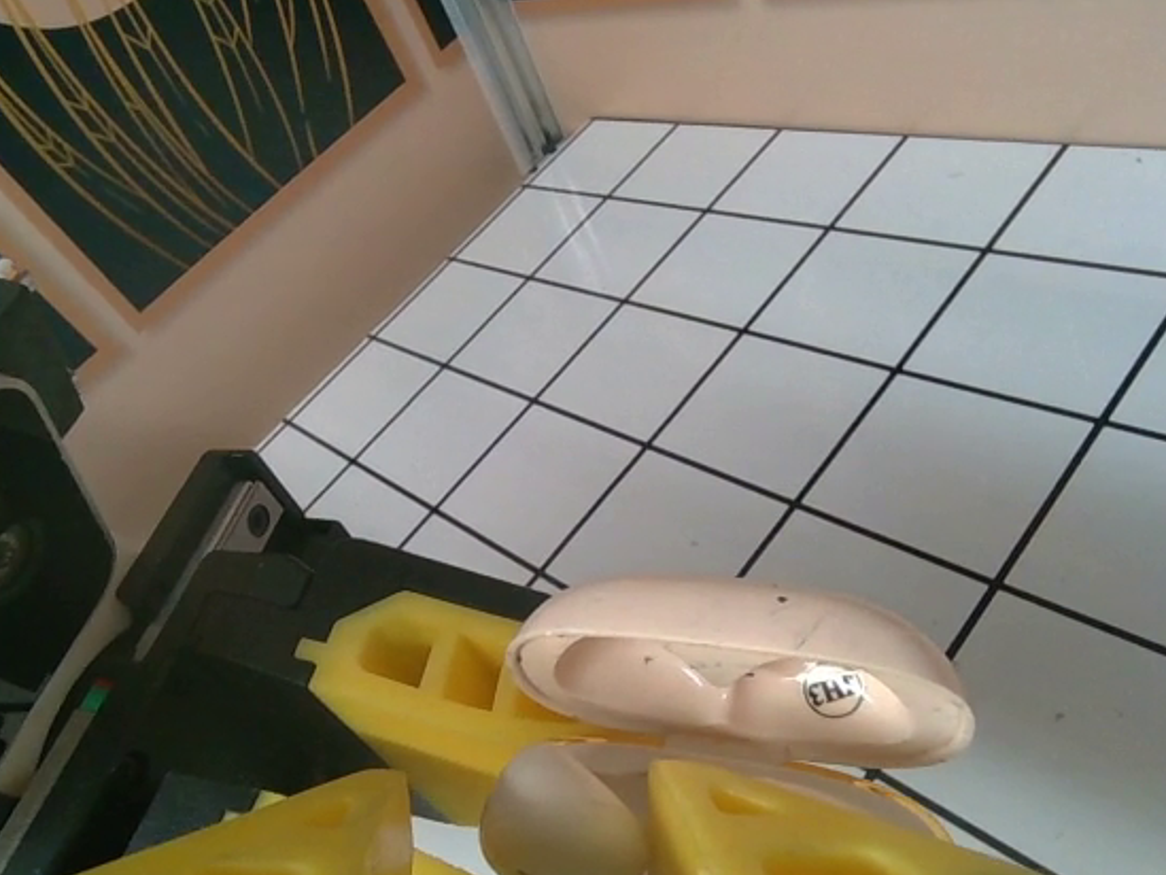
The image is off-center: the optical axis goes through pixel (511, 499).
**Question:** Give me the signed offset of the earbud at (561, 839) from the camera along each of the axes x right, y up, z forward, in millimetres.
**Answer:** [5, -36, 88]

**Question:** camera frame is x right, y up, z forward. where is the lid, in millimetres?
**Answer:** [24, -19, 97]

